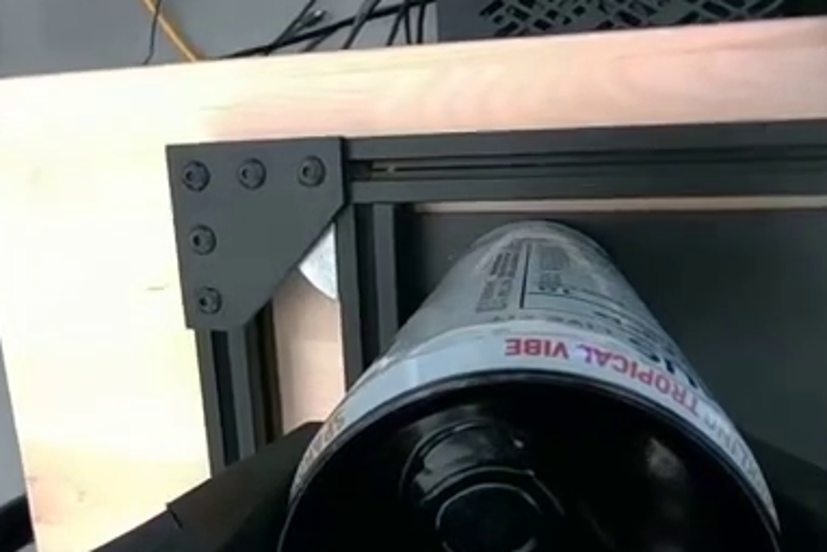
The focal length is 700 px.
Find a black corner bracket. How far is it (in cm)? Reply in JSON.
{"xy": [256, 189], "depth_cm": 21.6}
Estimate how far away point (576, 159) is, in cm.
19.6
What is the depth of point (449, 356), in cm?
8.3
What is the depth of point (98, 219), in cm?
25.8
